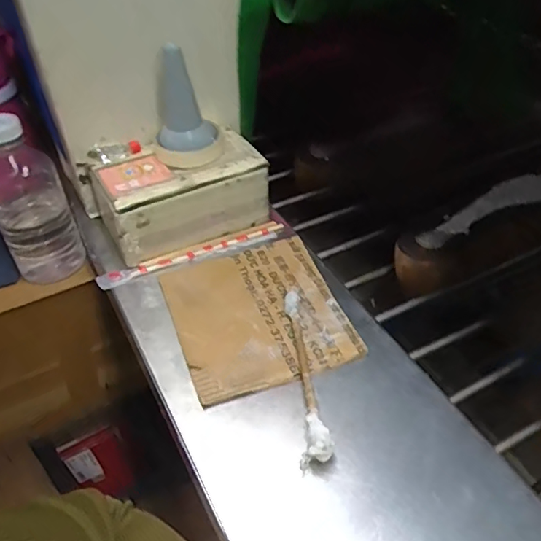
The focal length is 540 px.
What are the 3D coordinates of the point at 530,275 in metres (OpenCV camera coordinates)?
(0.557, 0.012, 1.153)

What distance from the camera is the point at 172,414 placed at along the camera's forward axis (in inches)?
19.64

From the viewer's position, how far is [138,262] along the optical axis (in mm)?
644

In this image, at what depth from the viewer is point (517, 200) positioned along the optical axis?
2.293 ft

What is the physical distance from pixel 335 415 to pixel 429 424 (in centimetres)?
8.6

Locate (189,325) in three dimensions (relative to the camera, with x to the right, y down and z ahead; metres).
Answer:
(-0.086, 0.058, 0.568)

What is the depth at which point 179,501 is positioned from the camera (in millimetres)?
1098

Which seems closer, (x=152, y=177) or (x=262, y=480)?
(x=262, y=480)

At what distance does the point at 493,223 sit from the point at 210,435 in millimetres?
445

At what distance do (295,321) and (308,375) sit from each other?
0.067 m

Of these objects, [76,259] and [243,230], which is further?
[76,259]

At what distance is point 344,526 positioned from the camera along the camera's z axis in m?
0.428

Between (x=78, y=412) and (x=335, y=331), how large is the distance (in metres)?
0.553

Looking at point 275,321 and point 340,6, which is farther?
point 340,6

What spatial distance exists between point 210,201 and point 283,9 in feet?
0.839

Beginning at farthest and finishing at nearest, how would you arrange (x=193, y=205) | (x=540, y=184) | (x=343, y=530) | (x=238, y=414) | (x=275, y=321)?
(x=540, y=184)
(x=193, y=205)
(x=275, y=321)
(x=238, y=414)
(x=343, y=530)

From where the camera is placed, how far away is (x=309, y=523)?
43.4 centimetres

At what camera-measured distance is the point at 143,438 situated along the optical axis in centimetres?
107.5

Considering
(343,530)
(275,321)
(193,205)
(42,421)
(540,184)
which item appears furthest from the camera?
(42,421)

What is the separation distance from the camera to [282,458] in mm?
470

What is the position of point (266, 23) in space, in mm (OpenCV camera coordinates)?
(-5, -306, 667)

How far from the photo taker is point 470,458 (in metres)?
0.466

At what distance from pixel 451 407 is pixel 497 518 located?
10.6 cm
